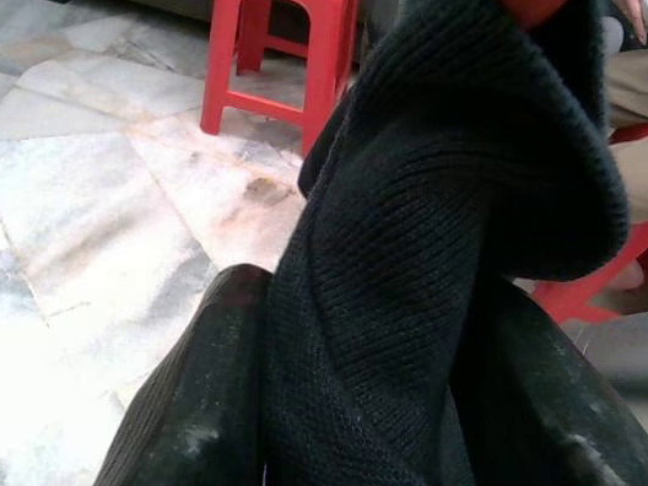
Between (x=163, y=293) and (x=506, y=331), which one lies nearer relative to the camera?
(x=506, y=331)

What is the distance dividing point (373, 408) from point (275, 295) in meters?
0.02

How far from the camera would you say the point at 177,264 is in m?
0.96

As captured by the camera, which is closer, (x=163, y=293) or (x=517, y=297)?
(x=517, y=297)

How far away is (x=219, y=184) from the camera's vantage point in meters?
1.11

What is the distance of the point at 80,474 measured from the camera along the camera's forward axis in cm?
71.1

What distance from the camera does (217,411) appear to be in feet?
0.19

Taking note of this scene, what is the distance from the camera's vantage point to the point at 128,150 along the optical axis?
3.660 ft

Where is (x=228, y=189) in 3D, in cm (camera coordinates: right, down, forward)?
(-21.2, -11.8, 110.9)

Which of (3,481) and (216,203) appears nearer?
(3,481)

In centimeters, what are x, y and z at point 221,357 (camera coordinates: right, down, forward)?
(-1.3, 1.5, 6.3)

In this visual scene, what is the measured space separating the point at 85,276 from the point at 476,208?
958 mm

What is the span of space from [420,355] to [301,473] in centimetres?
2.1

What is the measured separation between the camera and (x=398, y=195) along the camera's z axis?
6.0cm

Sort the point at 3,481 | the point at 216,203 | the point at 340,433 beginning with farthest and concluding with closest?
the point at 216,203 → the point at 3,481 → the point at 340,433

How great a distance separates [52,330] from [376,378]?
90.8 centimetres

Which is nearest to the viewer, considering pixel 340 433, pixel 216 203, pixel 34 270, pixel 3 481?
pixel 340 433

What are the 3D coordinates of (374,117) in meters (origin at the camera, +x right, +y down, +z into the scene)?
(0.007, -0.016, 0.064)

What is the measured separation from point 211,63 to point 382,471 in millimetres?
1150

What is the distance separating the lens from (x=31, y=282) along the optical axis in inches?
34.50

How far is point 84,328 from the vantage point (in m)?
0.84

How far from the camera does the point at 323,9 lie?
1009mm

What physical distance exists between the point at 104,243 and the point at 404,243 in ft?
3.25
